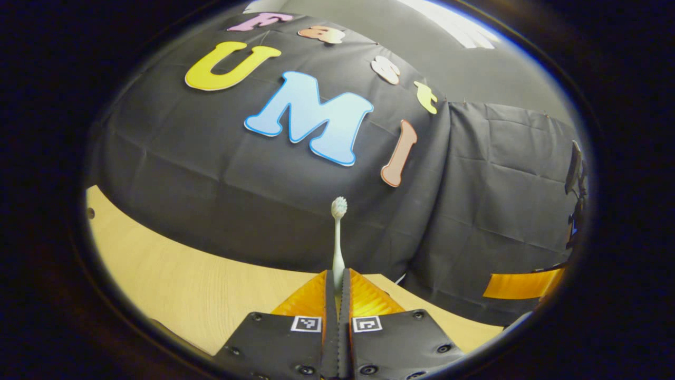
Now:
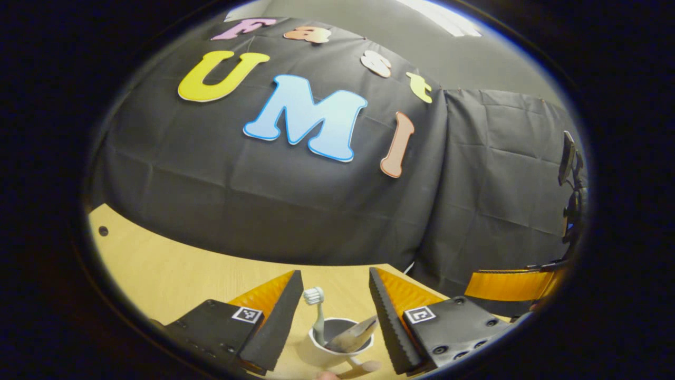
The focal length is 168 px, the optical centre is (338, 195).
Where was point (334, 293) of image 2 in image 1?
hidden
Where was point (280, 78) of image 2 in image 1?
[288, 74]
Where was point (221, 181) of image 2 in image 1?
[215, 174]
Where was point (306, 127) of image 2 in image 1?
[309, 127]
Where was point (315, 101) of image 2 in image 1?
[321, 101]
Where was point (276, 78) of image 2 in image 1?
[285, 74]
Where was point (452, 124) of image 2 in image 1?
[455, 137]
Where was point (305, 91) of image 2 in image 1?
[312, 90]
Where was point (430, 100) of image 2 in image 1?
[435, 111]
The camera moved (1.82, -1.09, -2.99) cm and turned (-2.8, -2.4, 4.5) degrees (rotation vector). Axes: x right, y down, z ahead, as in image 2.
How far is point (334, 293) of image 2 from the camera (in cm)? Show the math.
In image 1: hidden, so can't triangulate
Depth ≈ 39.9 cm
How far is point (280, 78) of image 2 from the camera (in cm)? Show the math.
In image 1: (288, 74)
Lens distortion: too large to triangulate
Depth ≈ 50.1 cm
